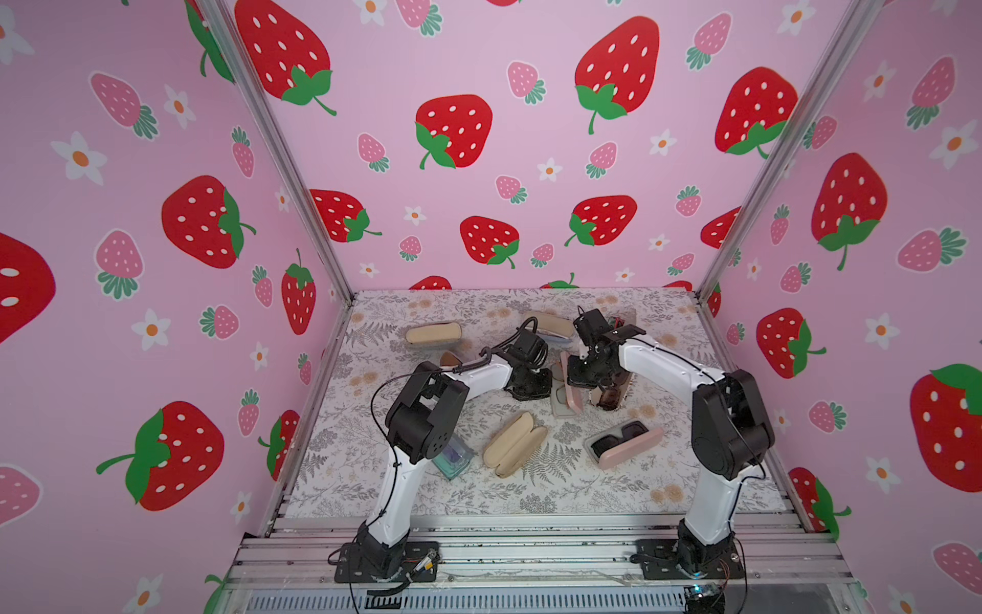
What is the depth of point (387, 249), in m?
1.140
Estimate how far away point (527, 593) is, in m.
0.723
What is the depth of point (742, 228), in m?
1.046
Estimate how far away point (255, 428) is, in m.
0.817
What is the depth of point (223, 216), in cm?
72.7
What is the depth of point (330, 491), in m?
0.845
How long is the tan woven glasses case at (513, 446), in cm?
14.4
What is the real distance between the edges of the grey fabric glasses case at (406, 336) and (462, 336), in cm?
16.6
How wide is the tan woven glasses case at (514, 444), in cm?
9.4
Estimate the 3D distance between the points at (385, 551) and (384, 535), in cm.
2.8
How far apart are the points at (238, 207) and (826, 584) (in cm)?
140.0
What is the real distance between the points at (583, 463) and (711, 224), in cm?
77.2
